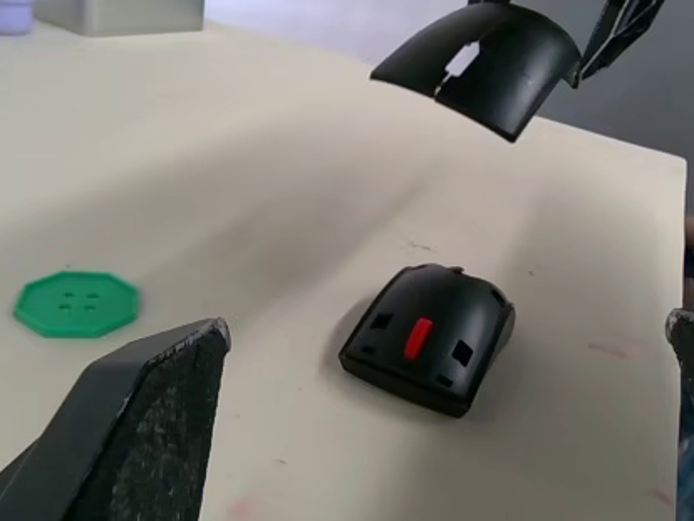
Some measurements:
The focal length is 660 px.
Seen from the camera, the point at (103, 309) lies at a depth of 10.9 inches.
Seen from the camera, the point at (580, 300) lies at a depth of 14.3 inches.
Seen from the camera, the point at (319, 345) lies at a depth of 11.3 inches.
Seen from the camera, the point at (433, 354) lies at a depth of 10.1 inches.
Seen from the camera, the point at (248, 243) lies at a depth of 14.3 inches.
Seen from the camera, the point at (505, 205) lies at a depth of 19.1 inches.
